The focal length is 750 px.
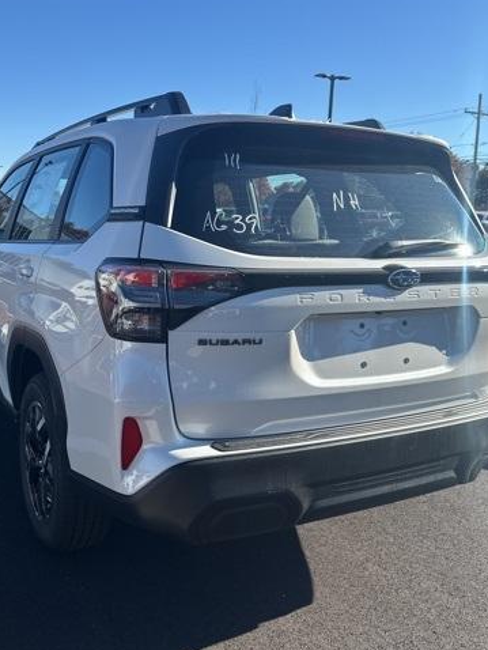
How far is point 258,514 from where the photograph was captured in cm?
270

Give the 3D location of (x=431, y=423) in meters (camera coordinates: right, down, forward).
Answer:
(0.77, 0.40, 3.09)

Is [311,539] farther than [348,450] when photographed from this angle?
Yes

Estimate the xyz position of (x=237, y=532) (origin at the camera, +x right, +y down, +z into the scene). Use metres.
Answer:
(-0.02, 0.75, 2.71)

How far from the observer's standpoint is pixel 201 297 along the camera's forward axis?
102 inches

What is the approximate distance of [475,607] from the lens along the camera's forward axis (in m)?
3.19

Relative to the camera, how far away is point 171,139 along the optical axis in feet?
9.23

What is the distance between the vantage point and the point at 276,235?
283 centimetres

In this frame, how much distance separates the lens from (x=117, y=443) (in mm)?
2650

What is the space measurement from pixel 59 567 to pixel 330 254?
1.87 meters

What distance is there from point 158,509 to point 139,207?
1088 mm

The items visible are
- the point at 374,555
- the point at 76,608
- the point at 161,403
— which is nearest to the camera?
the point at 161,403

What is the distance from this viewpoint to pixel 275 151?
2.97 m

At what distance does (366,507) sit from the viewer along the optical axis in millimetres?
3017

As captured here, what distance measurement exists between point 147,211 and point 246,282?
450 mm

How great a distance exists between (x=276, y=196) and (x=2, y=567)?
205 cm

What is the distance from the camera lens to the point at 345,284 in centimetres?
286

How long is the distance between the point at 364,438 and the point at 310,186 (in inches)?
40.4

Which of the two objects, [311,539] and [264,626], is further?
[311,539]

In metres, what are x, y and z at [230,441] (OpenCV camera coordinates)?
(-0.05, 0.42, 2.67)

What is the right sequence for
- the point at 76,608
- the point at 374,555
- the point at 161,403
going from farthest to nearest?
the point at 374,555 > the point at 76,608 > the point at 161,403

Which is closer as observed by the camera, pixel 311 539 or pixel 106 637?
pixel 106 637

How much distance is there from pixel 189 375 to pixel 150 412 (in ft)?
0.61
